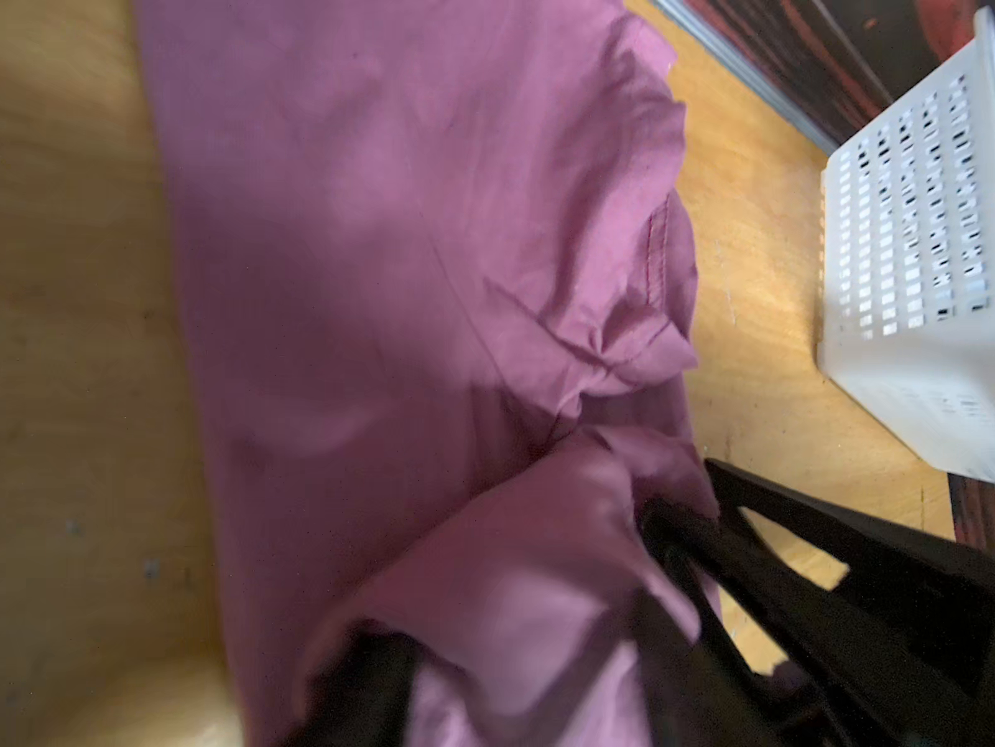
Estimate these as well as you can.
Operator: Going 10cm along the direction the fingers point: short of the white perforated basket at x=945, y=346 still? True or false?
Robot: true
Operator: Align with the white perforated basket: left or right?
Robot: right
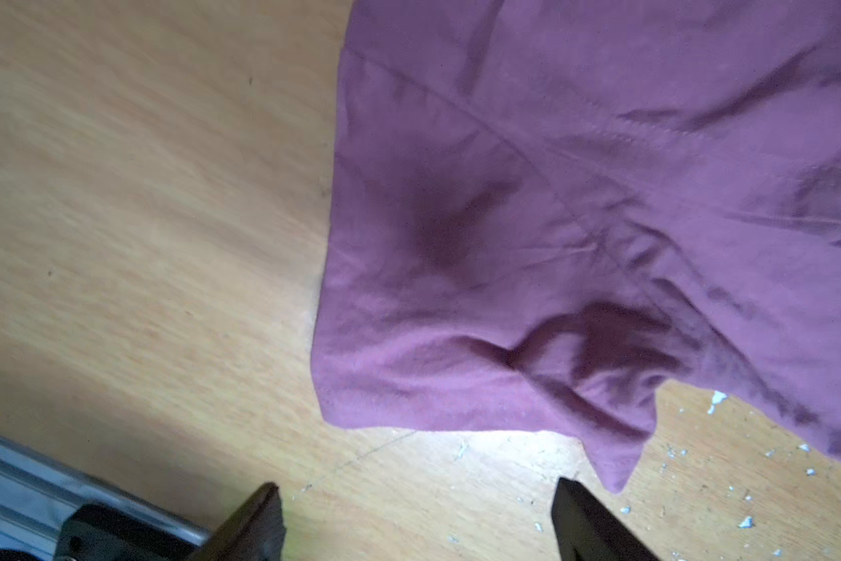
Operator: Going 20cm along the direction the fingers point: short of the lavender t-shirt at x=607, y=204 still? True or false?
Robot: false
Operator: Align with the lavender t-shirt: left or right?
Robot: right
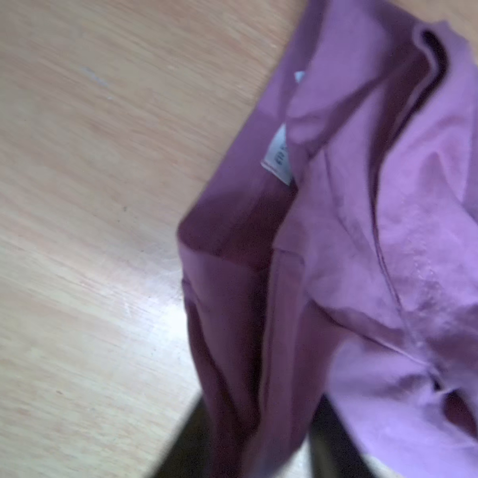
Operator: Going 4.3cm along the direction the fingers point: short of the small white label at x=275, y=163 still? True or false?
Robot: true
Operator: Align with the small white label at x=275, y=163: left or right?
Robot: right
